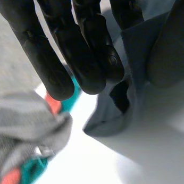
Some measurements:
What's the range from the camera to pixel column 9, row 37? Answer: 68.1 centimeters
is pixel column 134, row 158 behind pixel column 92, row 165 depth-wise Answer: no
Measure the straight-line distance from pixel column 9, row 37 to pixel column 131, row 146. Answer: 57.7 centimeters
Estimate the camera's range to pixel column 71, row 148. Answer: 32.2 centimeters
